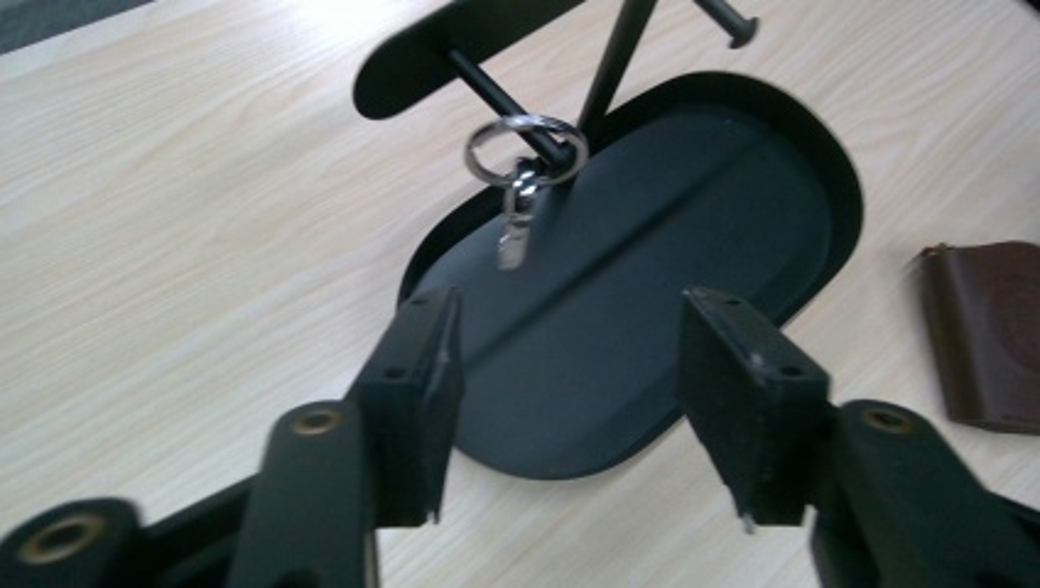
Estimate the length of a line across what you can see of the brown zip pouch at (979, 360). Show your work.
True span ≈ 10.0 cm
Endpoints: (979, 246), (979, 425)
Apparent span = 425 - 246 = 179 px
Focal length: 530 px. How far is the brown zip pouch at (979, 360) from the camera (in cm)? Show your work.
Distance from the camera = focal length × true span / apparent span = 530 × 10.0 / 179 = 29.6 cm
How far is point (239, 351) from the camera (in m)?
0.273
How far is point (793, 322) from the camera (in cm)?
31.0
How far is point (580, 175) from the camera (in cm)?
32.6
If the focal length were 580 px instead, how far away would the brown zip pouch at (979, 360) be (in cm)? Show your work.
Distance from the camera = focal length × true span / apparent span = 580 × 10.0 / 179 = 32.4 cm
